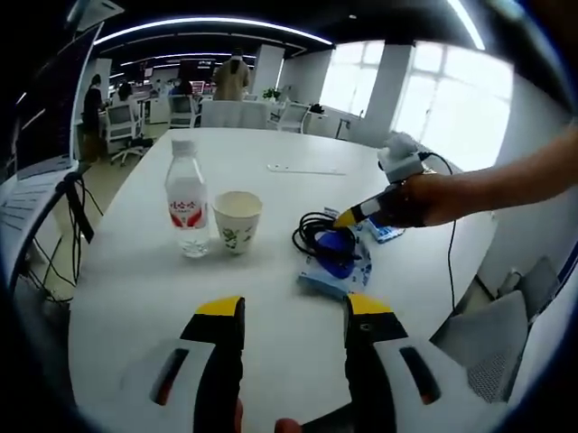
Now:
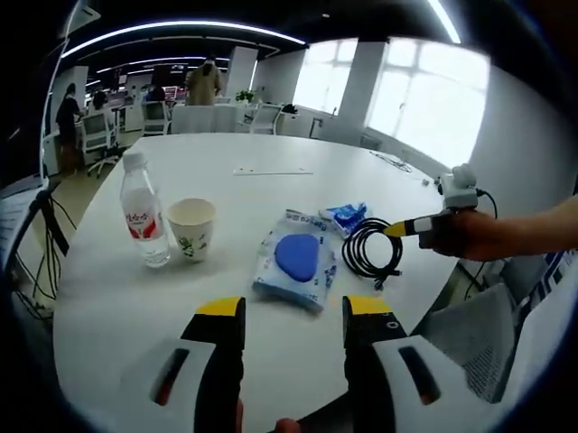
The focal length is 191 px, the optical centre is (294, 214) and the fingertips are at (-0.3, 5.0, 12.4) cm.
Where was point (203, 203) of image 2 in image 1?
[250, 196]
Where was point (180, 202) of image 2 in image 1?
[224, 194]
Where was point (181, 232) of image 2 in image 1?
[226, 223]
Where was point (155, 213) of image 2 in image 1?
[202, 202]
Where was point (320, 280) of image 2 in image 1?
[357, 277]
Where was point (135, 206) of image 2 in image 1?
[181, 193]
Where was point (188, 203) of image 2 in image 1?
[234, 195]
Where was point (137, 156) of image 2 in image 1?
[185, 143]
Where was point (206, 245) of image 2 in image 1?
[250, 238]
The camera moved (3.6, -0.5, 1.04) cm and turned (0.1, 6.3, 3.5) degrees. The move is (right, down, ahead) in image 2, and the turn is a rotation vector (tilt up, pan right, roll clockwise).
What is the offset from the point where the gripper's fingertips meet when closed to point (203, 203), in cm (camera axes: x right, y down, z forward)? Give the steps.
In image 1: (250, 196)
Lens distortion: too large to triangulate
Depth ≈ 26.3 cm
Right of the camera ≈ -13.6 cm
Down from the camera ≈ -1.7 cm
From the fingertips = (right, down, depth) − fingertips = (-13.6, -1.7, 26.3) − (-0.3, 5.0, 12.4) = (-13.3, -6.7, 13.9) cm
If I closed now, would that point be between the fingertips? no
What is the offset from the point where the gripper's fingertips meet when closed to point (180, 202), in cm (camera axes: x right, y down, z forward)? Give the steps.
In image 1: (224, 194)
Lens distortion: too large to triangulate
Depth ≈ 24.7 cm
Right of the camera ≈ -17.0 cm
Down from the camera ≈ -1.9 cm
From the fingertips = (right, down, depth) − fingertips = (-17.0, -1.9, 24.7) − (-0.3, 5.0, 12.4) = (-16.7, -6.9, 12.3) cm
If I closed now, would that point be between the fingertips? no
